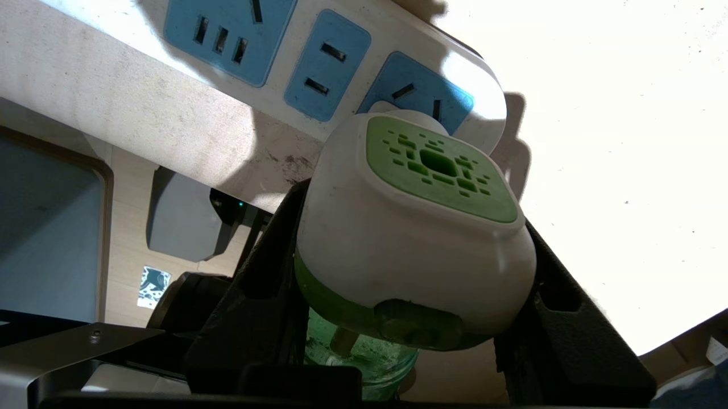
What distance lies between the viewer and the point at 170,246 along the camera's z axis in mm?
902

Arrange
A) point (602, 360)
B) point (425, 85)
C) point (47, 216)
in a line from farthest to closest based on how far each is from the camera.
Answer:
point (47, 216)
point (425, 85)
point (602, 360)

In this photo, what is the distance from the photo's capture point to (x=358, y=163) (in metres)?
0.081

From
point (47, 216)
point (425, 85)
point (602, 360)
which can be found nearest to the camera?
point (602, 360)

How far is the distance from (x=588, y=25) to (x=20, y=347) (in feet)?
1.397

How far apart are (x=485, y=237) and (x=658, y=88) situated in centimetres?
11.6

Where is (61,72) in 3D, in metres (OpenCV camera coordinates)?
(-0.131, -0.058, 0.157)

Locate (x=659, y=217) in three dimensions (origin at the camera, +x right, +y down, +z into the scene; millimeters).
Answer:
(136, 5, 168)

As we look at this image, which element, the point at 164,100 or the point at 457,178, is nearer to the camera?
the point at 457,178

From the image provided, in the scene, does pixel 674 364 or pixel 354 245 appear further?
pixel 674 364

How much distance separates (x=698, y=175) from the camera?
15.5cm

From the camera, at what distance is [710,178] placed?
155mm

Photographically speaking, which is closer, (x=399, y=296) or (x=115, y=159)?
(x=399, y=296)

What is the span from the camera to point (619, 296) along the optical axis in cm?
19.7

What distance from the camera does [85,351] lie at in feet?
0.996

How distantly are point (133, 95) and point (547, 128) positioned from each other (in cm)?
17.6

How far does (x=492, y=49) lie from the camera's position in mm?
137

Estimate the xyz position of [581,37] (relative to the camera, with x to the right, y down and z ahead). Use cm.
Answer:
(7.7, -6.1, 13.0)

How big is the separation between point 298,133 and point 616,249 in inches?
6.43

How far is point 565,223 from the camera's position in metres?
0.174

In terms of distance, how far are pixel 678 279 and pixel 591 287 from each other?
0.041 metres

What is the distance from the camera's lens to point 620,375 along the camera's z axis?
0.069m

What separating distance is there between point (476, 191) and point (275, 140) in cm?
10.6
